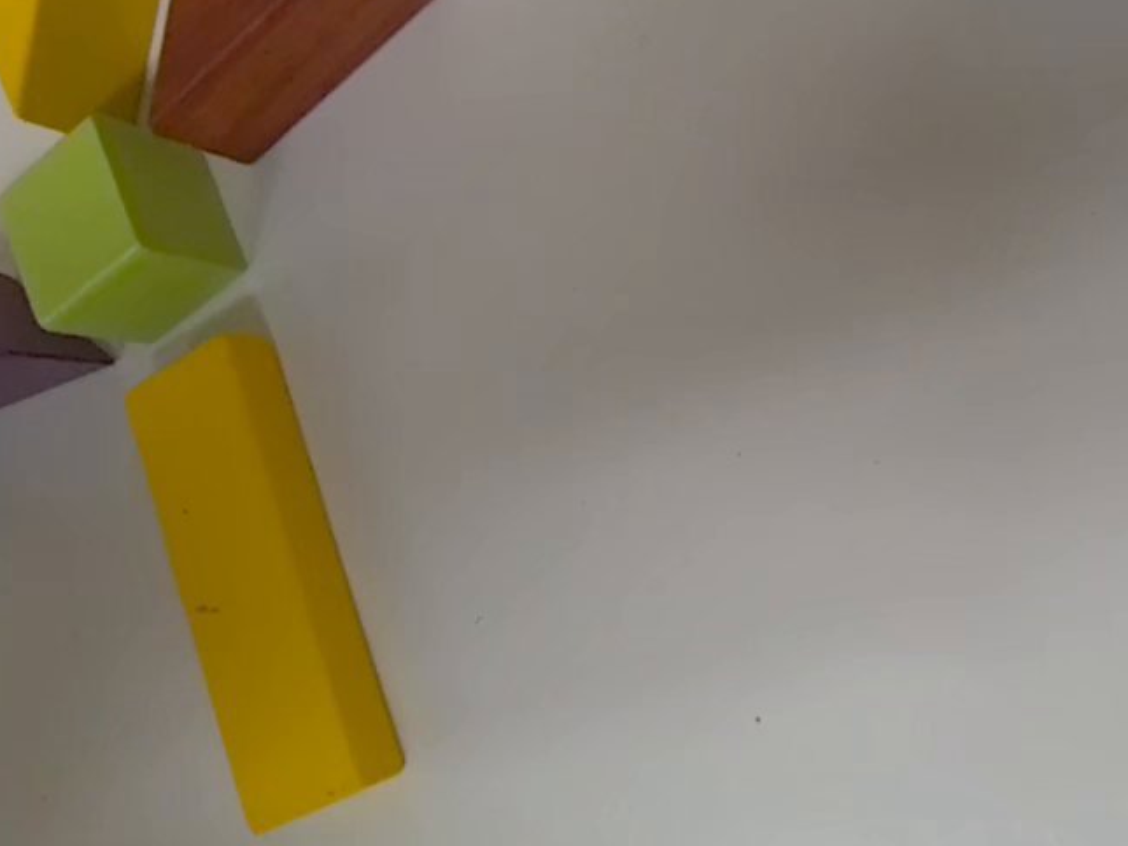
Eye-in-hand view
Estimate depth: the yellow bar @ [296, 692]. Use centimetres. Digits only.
23.1

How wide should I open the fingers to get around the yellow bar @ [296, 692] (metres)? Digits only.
0.033

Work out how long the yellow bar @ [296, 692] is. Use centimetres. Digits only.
8.9

